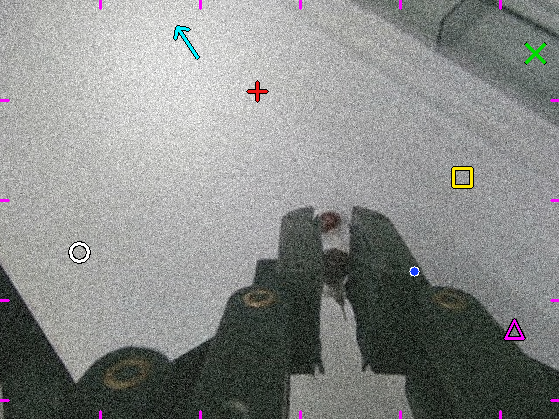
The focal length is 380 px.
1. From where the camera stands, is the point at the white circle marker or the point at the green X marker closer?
The point at the green X marker.
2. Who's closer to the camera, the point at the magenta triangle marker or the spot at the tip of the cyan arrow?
The point at the magenta triangle marker.
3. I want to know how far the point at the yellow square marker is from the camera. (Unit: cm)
15.6 centimeters.
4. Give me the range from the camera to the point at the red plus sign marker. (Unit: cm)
19.3 centimeters.
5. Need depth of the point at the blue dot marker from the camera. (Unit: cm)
7.1 centimeters.
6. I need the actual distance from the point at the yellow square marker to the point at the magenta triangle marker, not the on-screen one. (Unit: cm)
6.2 centimeters.
